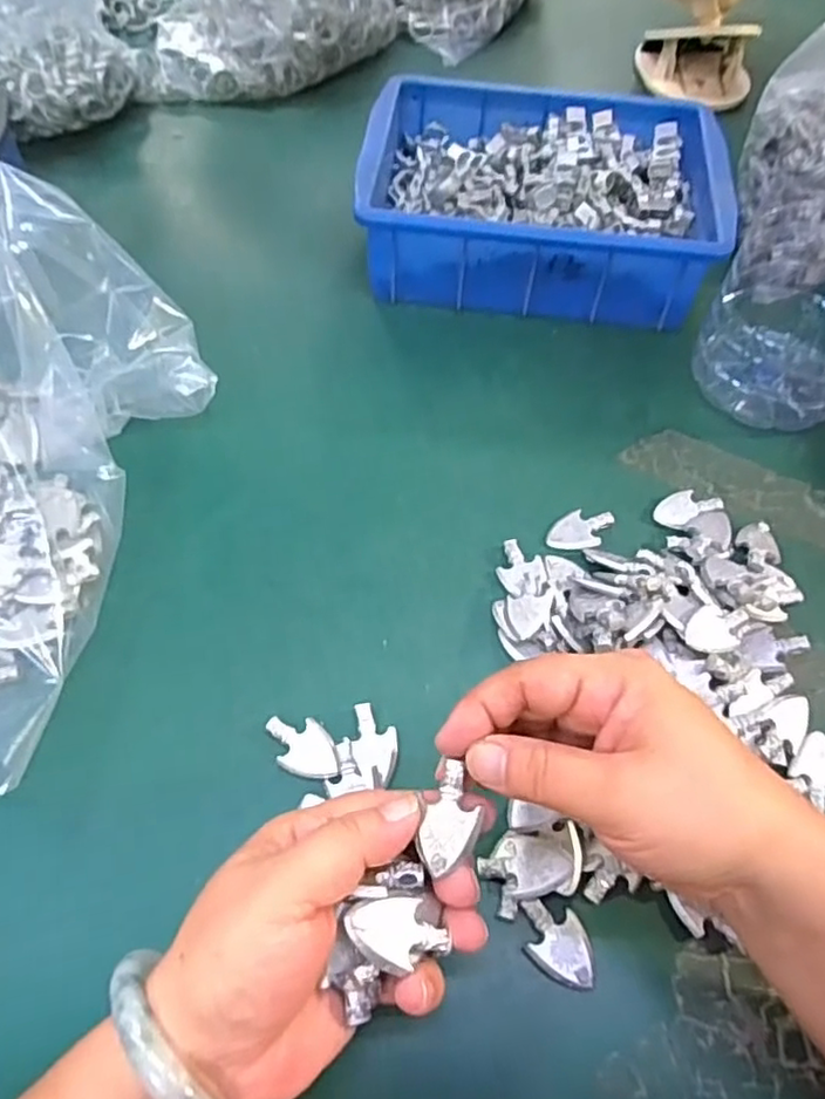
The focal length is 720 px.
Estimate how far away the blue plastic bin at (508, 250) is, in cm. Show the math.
Edge pixels: (353, 181), (737, 223)
True span ≈ 28.1 cm
Span in pixels = √((737 − 353)² + (223 − 181)²) = 386 px
Depth = focal length × true span ÷ span in pixels = 720 × 28.1 ÷ 386 = 52.4 cm
